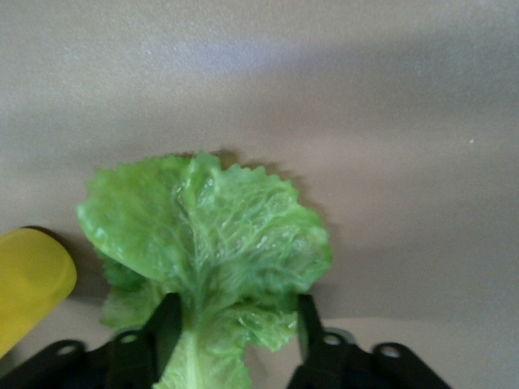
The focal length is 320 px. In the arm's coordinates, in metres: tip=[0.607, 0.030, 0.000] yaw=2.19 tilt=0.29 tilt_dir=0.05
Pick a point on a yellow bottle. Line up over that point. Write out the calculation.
Yellow bottle: at (38, 275)
Spot straight below the gripper: (240, 310)
Gap right in the picture ≈ -0.095 m
Gap up in the picture ≈ 0.025 m
Picture right, in the arm's axes = (cos(yaw), sin(yaw)) = (cos(2.19), sin(2.19)) = (-0.580, 0.814)
Picture up, in the arm's axes = (-sin(yaw), cos(yaw)) = (-0.814, -0.580)
Move = gap right × picture right + gap up × picture up = -0.095 × (-0.580, 0.814) + 0.025 × (-0.814, -0.580) = (0.035, -0.092) m
Target = tip + move = (0.607, 0.030) + (0.035, -0.092) = (0.642, -0.062) m
Length of the move = √(0.035² + (-0.092)²) = 0.098 m
Lined up already (within 0.02 m)? 0.098 ≥ 0.02, so no
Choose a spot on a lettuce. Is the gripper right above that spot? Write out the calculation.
Lettuce: at (225, 238)
Spot straight below the gripper: (240, 310)
Gap right in the picture ≈ -0.001 m
Gap up in the picture ≈ 0.051 m
Picture right, in the arm's axes = (cos(yaw), sin(yaw)) = (cos(2.19), sin(2.19)) = (-0.580, 0.814)
Picture up, in the arm's axes = (-sin(yaw), cos(yaw)) = (-0.814, -0.580)
Move = gap right × picture right + gap up × picture up = -0.001 × (-0.580, 0.814) + 0.051 × (-0.814, -0.580) = (-0.041, -0.030) m
Target = tip + move = (0.607, 0.030) + (-0.041, -0.030) = (0.566, 0.000) m
Length of the move = √((-0.041)² + (-0.030)²) = 0.051 m
Lined up (within 0.02 m)? 0.051 ≥ 0.02, so no
